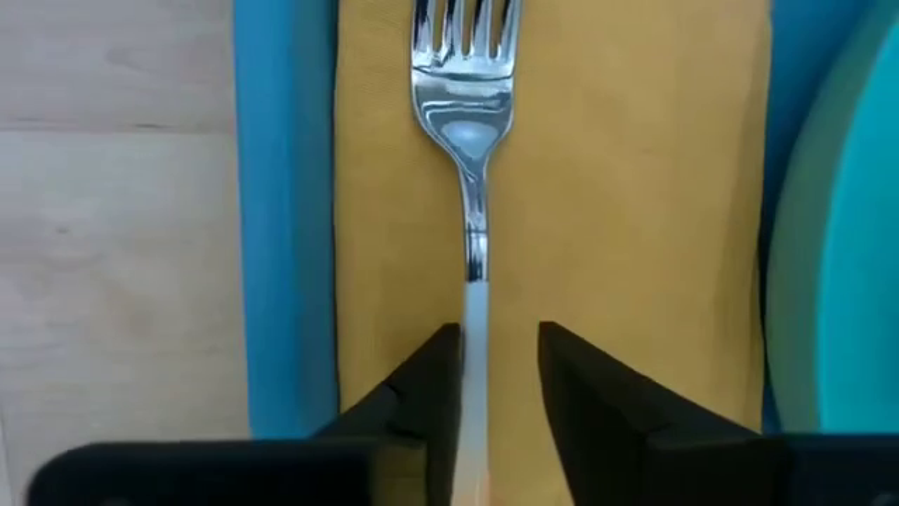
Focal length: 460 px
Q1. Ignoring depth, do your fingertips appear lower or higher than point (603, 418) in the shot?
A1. The fingertips are higher in the shot.

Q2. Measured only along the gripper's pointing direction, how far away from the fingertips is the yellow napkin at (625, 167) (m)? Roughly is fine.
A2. That'd be 0.02 meters.

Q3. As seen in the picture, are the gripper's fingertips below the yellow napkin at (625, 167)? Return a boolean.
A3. True.

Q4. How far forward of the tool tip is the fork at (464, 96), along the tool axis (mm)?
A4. Roughly 9 millimeters ahead of the tips.

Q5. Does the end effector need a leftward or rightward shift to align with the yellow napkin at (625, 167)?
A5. Right!

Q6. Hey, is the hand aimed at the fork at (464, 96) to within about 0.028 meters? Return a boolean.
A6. False

